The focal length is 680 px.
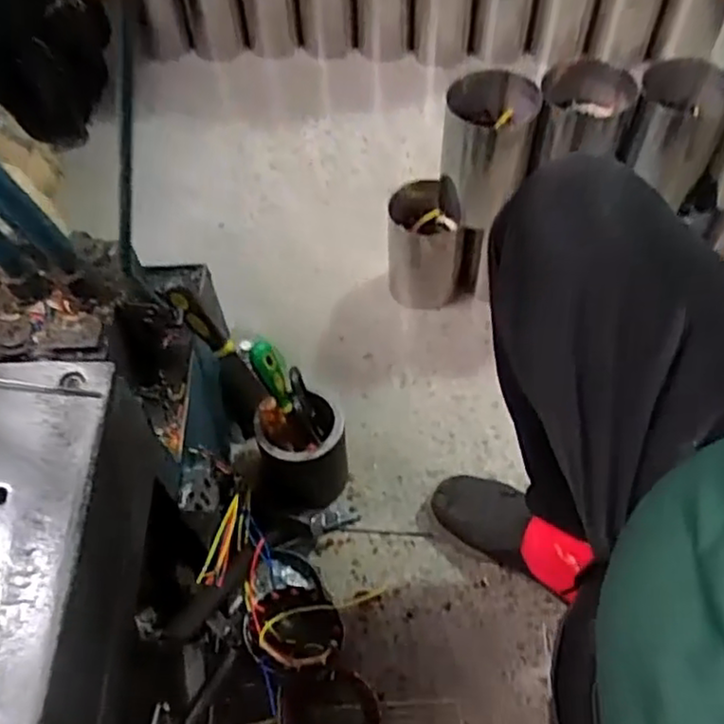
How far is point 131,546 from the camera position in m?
0.600

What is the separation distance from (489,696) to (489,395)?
43.3cm

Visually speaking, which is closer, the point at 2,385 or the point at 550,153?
the point at 2,385

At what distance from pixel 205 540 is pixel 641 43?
1.379m

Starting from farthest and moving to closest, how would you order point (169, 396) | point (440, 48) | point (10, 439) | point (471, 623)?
point (440, 48) → point (471, 623) → point (169, 396) → point (10, 439)

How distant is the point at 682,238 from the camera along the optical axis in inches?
22.15

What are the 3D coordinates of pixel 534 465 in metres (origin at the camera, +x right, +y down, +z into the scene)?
(0.195, 0.122, 0.757)

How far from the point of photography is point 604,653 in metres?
0.383

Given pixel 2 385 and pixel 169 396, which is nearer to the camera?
pixel 2 385

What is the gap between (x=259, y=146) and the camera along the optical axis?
1431 millimetres

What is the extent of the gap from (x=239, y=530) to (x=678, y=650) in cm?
59.8

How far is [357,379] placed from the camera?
3.446 ft

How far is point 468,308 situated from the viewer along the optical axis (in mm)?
1123

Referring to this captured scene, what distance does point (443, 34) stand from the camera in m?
1.508

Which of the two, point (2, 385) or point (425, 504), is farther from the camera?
point (425, 504)

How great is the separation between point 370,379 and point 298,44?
0.901m

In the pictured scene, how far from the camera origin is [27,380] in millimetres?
531

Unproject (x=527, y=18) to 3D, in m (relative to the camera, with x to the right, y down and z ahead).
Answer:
(0.333, -0.676, 1.503)

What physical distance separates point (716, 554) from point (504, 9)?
138.5 centimetres

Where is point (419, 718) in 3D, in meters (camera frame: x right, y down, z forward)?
(0.069, 0.428, 0.751)

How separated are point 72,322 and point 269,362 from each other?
0.757 ft

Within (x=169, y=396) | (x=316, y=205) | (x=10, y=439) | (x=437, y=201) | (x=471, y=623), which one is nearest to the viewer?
(x=10, y=439)

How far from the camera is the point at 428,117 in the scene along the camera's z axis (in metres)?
1.484
